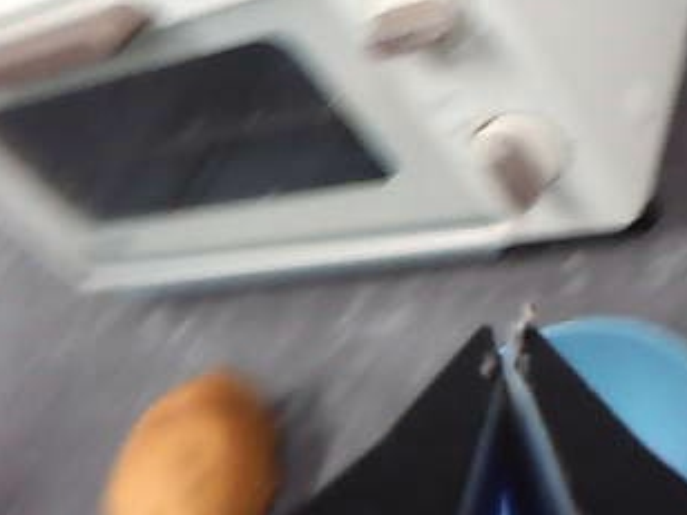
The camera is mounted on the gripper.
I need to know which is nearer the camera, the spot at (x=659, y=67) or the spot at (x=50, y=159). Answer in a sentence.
That would be the spot at (x=659, y=67).

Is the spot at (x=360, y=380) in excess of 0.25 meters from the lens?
yes

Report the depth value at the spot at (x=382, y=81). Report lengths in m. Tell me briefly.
About 0.393 meters.

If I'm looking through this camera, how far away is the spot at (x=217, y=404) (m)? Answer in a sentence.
Its depth is about 0.452 meters.

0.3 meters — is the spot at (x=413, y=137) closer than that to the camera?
no

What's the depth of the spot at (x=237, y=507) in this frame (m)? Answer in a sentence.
Its depth is about 0.435 meters.

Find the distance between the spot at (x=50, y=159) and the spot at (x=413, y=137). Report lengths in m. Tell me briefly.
Somewhere around 0.222 meters.

